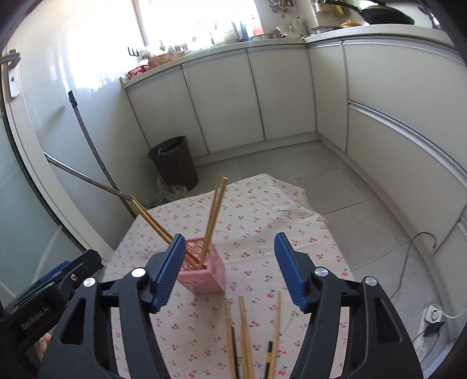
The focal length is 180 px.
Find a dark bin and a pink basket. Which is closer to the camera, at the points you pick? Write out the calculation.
Dark bin: at (172, 159), depth ≈ 93.2 cm
Pink basket: at (206, 280), depth ≈ 27.5 cm
Depths: 27.5 < 93.2
Closer: pink basket
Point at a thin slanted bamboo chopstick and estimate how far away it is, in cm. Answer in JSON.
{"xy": [278, 305], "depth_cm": 26.3}
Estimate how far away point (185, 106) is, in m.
1.008
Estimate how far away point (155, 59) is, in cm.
87.4
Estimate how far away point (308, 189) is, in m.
0.859
